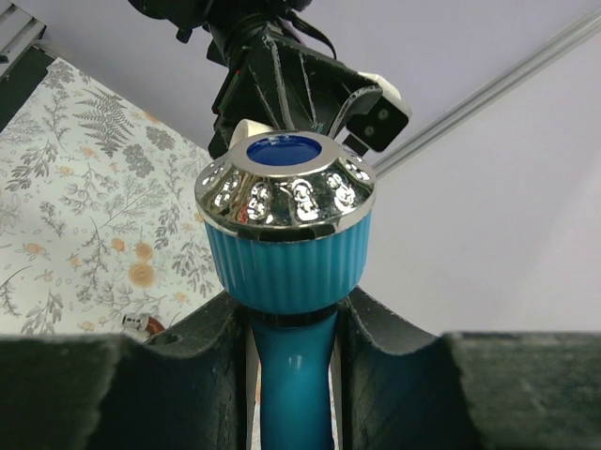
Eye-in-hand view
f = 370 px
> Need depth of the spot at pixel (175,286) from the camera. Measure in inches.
22.3
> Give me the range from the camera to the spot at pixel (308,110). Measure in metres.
0.205
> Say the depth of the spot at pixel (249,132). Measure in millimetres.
189
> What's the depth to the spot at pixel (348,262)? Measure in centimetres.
7.9
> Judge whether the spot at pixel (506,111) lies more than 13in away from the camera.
yes
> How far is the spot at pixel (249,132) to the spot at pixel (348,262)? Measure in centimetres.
12.9
